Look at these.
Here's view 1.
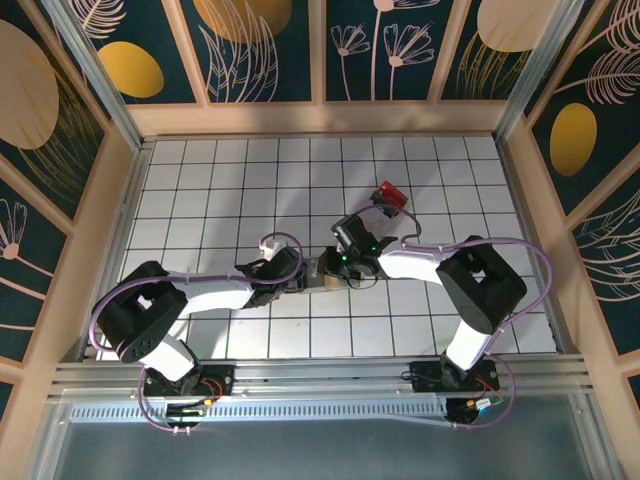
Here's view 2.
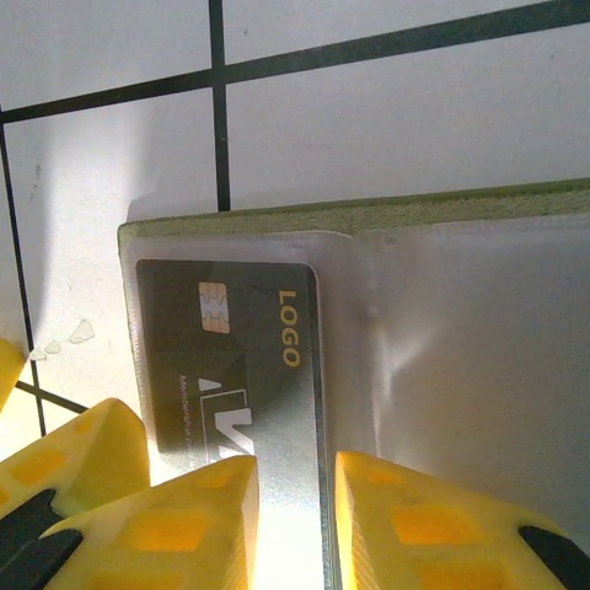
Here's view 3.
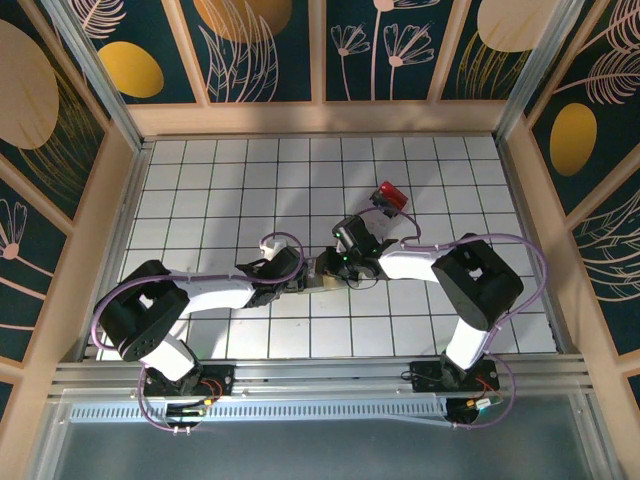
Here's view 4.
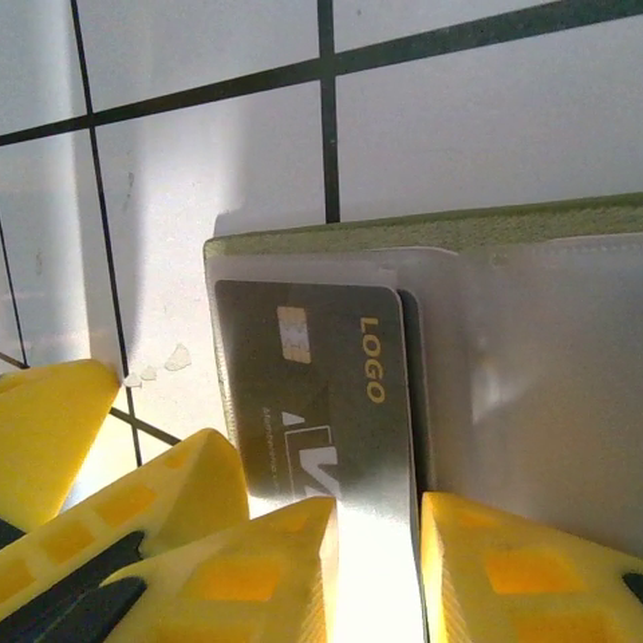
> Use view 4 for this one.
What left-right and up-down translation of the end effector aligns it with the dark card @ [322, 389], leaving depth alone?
11 millimetres to the left; 15 millimetres up
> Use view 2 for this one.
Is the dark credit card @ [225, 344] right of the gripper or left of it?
left
